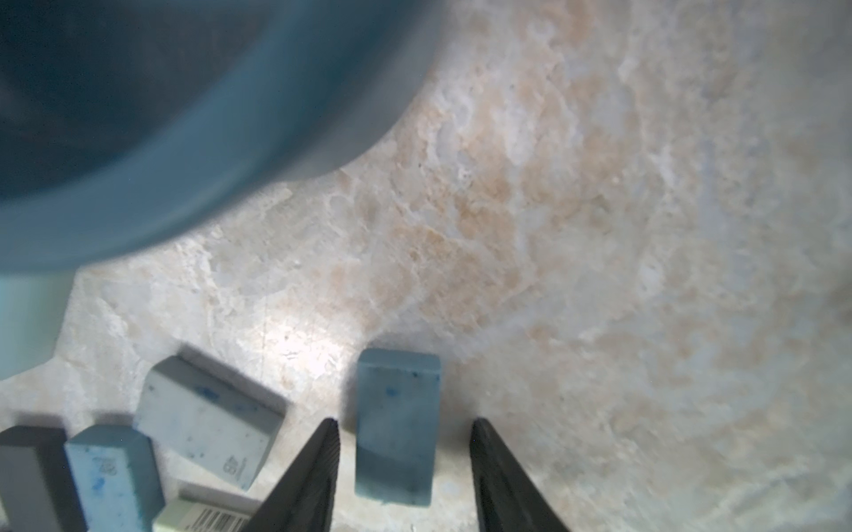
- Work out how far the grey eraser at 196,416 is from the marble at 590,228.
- Straight line: 132 millimeters.
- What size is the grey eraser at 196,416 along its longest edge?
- 45 millimeters end to end.
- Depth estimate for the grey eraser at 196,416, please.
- Roughly 97 millimeters from the viewpoint.
